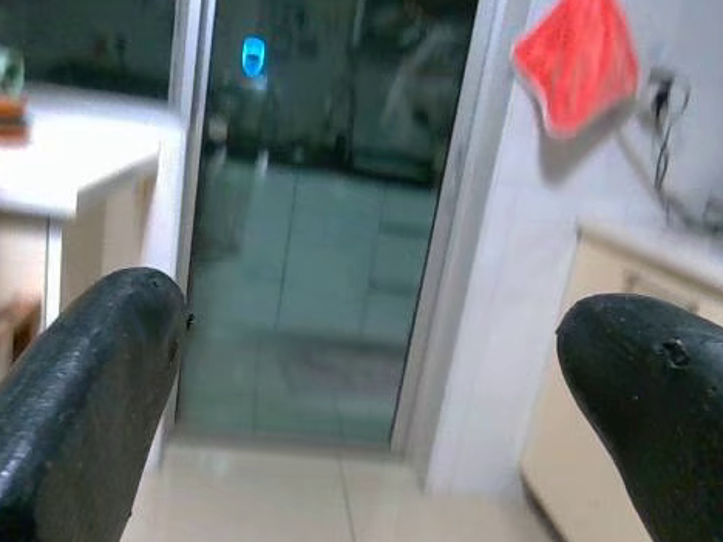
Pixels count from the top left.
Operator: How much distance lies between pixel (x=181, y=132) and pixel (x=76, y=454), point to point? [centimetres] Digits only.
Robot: 120
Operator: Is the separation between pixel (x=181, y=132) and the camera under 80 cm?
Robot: no
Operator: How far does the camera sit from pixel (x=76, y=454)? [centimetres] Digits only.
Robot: 6
